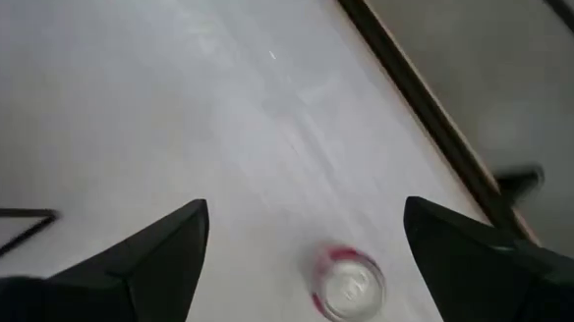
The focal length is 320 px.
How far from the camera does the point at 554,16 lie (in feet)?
4.618

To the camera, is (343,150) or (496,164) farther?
(496,164)

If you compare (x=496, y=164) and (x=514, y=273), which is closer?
(x=514, y=273)

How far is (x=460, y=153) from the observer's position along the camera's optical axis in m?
0.405

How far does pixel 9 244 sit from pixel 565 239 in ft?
5.531

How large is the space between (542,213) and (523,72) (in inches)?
23.26

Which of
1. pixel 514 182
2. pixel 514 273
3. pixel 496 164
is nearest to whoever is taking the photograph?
pixel 514 273

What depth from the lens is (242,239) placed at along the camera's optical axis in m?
0.384

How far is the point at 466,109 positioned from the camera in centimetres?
132.3

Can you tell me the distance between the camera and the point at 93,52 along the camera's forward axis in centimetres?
42.2

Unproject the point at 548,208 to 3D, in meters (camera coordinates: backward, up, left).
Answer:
(-1.269, -0.189, -1.034)

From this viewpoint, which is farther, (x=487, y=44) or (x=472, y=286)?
(x=487, y=44)

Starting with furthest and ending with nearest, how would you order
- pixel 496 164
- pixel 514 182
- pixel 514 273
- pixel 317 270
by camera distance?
1. pixel 496 164
2. pixel 514 182
3. pixel 317 270
4. pixel 514 273

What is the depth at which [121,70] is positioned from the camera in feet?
1.374

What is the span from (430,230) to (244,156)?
0.324 meters

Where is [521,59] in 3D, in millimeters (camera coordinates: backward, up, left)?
(-1370, 432, -994)

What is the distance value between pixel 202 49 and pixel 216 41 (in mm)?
22

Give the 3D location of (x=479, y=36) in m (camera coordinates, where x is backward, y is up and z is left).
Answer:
(-1.383, 0.533, -0.823)

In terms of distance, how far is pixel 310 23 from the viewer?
0.439 meters

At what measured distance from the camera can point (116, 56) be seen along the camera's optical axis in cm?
42.2

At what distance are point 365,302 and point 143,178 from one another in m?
0.295

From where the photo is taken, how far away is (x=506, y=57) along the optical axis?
1.370m

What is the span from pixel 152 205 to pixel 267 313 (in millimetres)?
191
